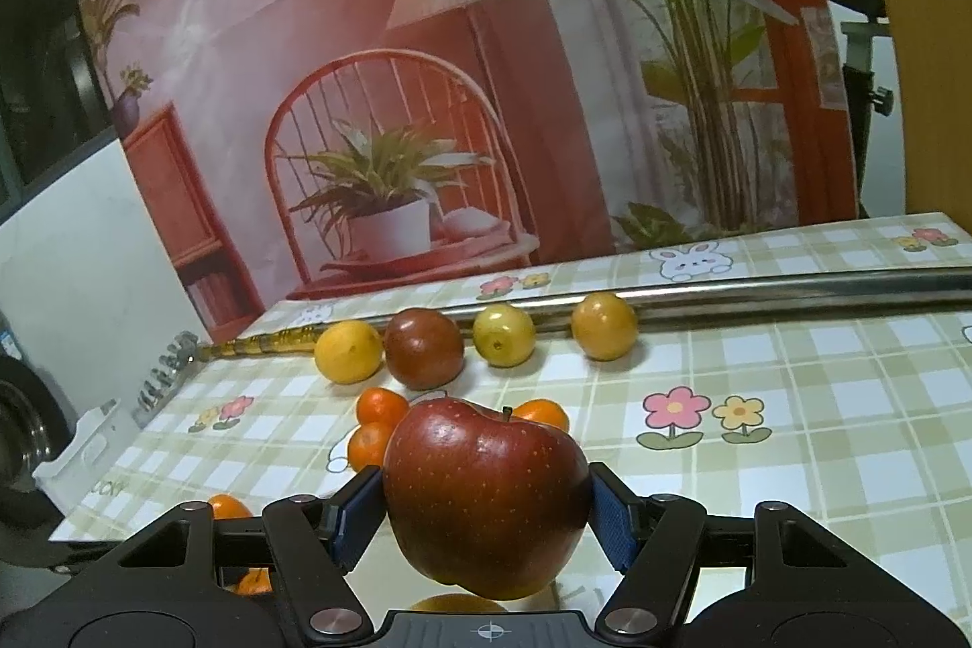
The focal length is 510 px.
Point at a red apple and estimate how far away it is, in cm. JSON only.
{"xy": [486, 495], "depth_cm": 11.2}
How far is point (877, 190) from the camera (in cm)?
73.0
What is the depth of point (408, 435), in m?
0.13
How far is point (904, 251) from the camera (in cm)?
33.6
